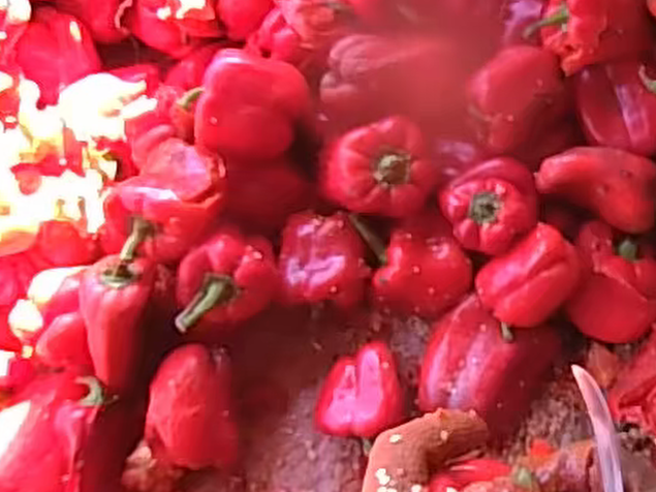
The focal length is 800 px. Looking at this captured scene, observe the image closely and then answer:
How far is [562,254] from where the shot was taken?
2.284ft

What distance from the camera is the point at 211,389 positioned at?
0.733 meters

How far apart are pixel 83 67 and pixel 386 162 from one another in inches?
14.69

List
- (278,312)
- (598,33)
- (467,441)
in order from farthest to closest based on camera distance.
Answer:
(278,312)
(598,33)
(467,441)

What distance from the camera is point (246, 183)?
0.752 meters

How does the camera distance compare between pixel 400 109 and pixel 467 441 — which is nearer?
pixel 467 441

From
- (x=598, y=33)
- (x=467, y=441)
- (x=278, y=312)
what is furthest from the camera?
(x=278, y=312)

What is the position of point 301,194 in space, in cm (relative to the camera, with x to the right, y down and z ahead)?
(-2.4, -5.1, 78.9)

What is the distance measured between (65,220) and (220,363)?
7.78 inches

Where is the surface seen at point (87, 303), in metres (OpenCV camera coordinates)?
(-0.194, 0.044, 0.715)

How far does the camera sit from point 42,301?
0.758 metres

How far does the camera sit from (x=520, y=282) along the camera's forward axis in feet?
2.284

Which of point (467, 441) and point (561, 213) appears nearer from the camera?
point (467, 441)

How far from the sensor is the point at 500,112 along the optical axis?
0.719 metres

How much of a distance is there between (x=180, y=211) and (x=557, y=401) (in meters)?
0.379

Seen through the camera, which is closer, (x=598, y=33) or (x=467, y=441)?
(x=467, y=441)

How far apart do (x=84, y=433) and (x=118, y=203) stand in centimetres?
19.0

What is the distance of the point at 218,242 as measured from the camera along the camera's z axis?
0.710 meters

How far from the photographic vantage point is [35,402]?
78.0 cm

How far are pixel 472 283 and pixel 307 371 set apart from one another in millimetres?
184

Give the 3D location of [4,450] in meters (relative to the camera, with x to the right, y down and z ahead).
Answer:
(-0.273, 0.172, 0.774)

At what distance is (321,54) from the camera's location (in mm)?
784

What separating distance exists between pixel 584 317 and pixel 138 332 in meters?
0.398
